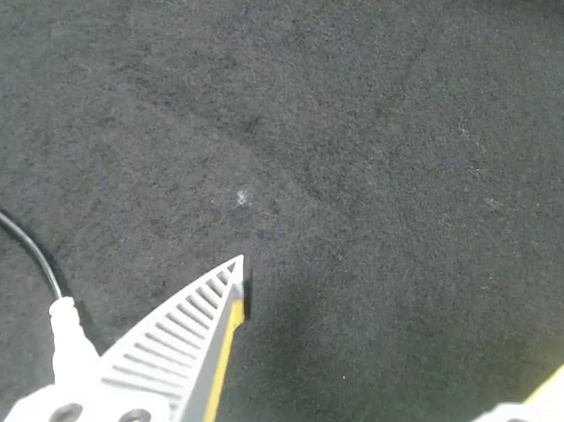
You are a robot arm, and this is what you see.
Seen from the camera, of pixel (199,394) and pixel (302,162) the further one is pixel (302,162).
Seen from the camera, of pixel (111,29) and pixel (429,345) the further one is pixel (111,29).
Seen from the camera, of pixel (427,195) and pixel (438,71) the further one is pixel (438,71).
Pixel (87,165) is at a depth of 174 millimeters.
